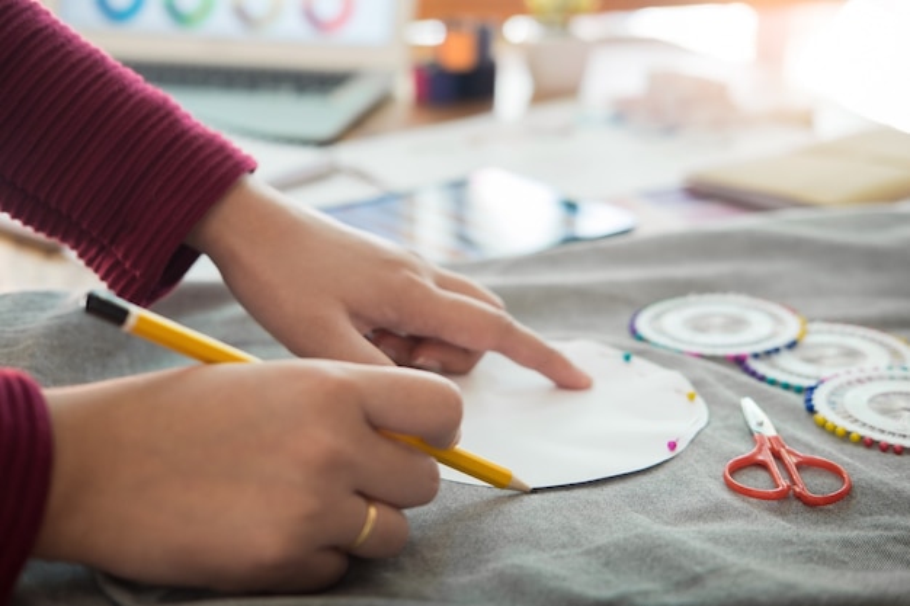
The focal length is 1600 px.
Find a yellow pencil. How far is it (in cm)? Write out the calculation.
Position in the image: (226, 352)
Edges: (86, 300), (526, 491)
Apparent size = sqrt((526 - 86)^2 + (491 - 300)^2) = 480 px
Physical size ≈ 15.5 cm
Depth = focal length * physical size / apparent size = 1600 * 15.5 / 480 = 51.7 cm
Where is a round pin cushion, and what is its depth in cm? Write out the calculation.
Position in the image: (718, 326)
Edges: (630, 323), (804, 327)
Apparent size = sqrt((804 - 630)^2 + (327 - 323)^2) = 174 px
Physical size ≈ 7.8 cm
Depth = focal length * physical size / apparent size = 1600 * 7.8 / 174 = 71.7 cm
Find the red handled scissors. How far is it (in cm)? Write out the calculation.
Position in the image: (790, 462)
Edges: (740, 403), (838, 500)
Apparent size = sqrt((838 - 740)^2 + (500 - 403)^2) = 138 px
Physical size ≈ 5.1 cm
Depth = focal length * physical size / apparent size = 1600 * 5.1 / 138 = 59.1 cm
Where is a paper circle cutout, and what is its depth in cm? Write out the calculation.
Position in the image: (577, 419)
Edges: (464, 425), (705, 410)
Apparent size = sqrt((705 - 464)^2 + (425 - 410)^2) = 241 px
Physical size ≈ 9.5 cm
Depth = focal length * physical size / apparent size = 1600 * 9.5 / 241 = 63.1 cm
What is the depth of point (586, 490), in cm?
57.4
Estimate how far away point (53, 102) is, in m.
0.660
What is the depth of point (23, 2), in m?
0.682
